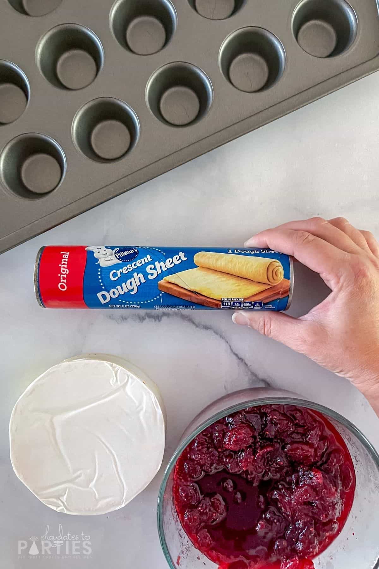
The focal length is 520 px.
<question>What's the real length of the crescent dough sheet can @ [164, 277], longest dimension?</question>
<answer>Approx. 7.5 in.</answer>
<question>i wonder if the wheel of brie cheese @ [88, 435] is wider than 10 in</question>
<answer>No.</answer>
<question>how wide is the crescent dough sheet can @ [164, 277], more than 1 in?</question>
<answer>Yes.</answer>
